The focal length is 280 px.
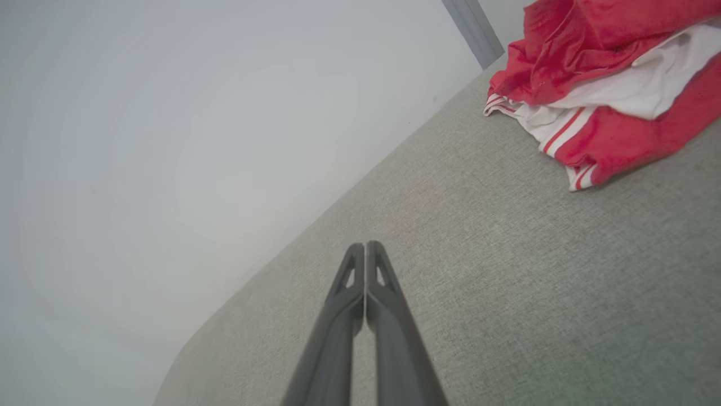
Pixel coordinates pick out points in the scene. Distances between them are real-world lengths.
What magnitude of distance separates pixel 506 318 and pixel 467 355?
0.033 metres

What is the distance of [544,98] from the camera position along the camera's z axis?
211 mm

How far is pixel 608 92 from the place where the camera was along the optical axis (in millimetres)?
181

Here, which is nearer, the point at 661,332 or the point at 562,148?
the point at 661,332

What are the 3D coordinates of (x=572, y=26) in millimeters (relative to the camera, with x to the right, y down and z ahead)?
(147, -121, 185)

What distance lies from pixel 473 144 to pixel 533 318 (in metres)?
0.178

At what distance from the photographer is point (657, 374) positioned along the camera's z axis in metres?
0.110

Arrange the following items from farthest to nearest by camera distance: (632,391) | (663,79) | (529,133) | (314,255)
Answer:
(314,255) > (529,133) > (663,79) > (632,391)

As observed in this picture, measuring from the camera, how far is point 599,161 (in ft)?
0.531

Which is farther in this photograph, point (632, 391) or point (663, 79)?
point (663, 79)

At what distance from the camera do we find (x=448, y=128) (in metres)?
0.343

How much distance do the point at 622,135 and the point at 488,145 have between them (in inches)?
4.25

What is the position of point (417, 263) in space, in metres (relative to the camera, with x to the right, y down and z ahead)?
(0.049, 0.053, 0.236)

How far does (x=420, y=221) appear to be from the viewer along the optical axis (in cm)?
26.4

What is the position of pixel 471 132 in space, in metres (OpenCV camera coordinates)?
(0.120, -0.074, 0.298)

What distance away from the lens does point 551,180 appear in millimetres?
194

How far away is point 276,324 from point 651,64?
1.391 ft

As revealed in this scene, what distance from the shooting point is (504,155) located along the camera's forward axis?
23.8 centimetres

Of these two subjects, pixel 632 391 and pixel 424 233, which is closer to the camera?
pixel 632 391

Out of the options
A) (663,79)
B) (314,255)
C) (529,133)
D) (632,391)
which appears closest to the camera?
(632,391)

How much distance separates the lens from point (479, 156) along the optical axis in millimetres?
262

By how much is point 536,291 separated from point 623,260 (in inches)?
1.79

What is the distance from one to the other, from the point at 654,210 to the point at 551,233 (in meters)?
0.050
